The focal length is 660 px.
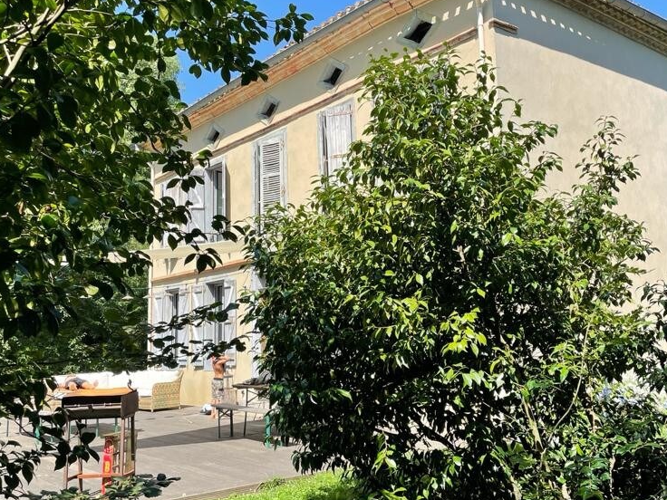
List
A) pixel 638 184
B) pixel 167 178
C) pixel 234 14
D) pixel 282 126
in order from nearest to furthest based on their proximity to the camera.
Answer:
pixel 234 14
pixel 638 184
pixel 282 126
pixel 167 178

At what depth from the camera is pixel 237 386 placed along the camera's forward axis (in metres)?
8.78

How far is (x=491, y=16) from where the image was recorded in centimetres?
869

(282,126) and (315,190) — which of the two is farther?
(282,126)

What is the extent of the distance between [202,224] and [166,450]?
5802 mm

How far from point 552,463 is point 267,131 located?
9.97 m

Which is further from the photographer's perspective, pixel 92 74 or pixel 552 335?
pixel 552 335

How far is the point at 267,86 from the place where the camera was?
12752 millimetres

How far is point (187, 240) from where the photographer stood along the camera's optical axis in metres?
2.77

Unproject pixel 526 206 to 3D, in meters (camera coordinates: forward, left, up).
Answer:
(4.06, -1.20, 0.27)

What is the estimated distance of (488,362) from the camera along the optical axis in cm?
397

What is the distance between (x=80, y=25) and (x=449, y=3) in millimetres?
7449

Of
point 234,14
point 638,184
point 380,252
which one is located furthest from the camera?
point 638,184

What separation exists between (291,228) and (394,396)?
4.33ft

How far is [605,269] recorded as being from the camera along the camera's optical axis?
4.25 meters

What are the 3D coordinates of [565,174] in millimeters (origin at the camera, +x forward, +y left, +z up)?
(9165, -3263, 1067)

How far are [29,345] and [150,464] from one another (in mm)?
6149

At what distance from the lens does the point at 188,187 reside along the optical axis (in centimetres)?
298

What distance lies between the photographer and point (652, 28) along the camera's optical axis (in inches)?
432

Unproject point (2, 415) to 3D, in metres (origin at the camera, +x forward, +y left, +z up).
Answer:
(2.39, 1.16, -0.58)

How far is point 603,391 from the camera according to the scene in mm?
4127

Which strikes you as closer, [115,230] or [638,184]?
[115,230]

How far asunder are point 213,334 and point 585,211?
34.9 ft
